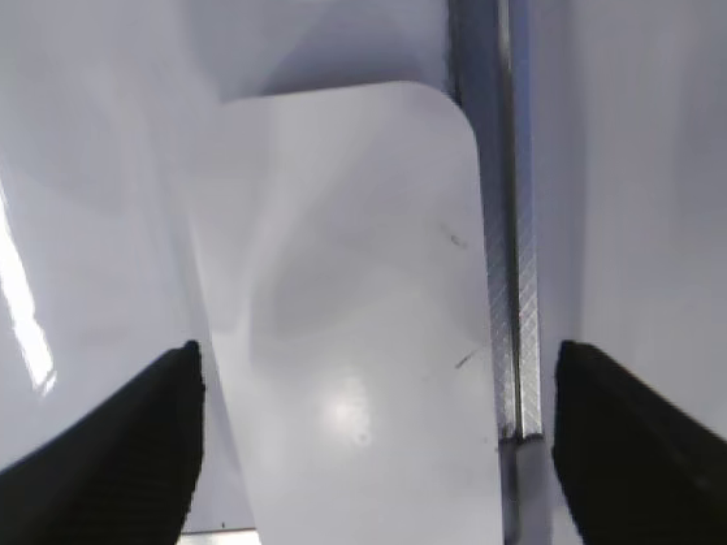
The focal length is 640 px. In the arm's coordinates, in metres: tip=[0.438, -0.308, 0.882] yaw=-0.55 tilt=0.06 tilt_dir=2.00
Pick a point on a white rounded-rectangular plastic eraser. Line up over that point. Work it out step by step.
White rounded-rectangular plastic eraser: pixel (359, 342)
Where the gripper would land: (377, 336)
Offset right in the image ≈ -0.004 m
Offset up in the image ≈ -0.001 m
Image right, in the arm's axes = (cos(yaw), sin(yaw)) = (cos(-0.55), sin(-0.55)) = (0.853, -0.523)
Image up, in the arm's axes = (-sin(yaw), cos(yaw)) = (0.523, 0.853)
Move = offset right * image right + offset up * image up = -0.004 * (0.853, -0.523) + (-0.001) * (0.523, 0.853) = (-0.004, 0.001) m
Goal = tip + move = (0.438, -0.308) + (-0.004, 0.001) = (0.434, -0.307) m
Length of the move = sqrt((-0.004)^2 + 0.001^2) = 0.004 m
Lined up already (within 0.02 m)? 0.004 < 0.02, so yes
